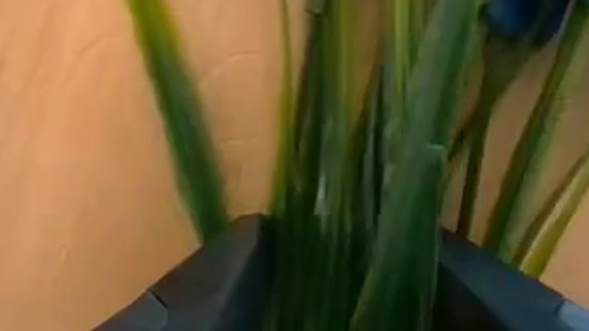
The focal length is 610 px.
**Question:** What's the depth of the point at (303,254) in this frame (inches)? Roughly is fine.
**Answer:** 4 in

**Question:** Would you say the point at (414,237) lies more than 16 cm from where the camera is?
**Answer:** no

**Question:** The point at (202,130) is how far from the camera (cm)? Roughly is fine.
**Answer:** 10 cm

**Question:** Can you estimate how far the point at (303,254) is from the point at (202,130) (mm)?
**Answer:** 27 mm

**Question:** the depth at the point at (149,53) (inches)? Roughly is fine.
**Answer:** 4 in

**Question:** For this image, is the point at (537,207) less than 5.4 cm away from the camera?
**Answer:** no

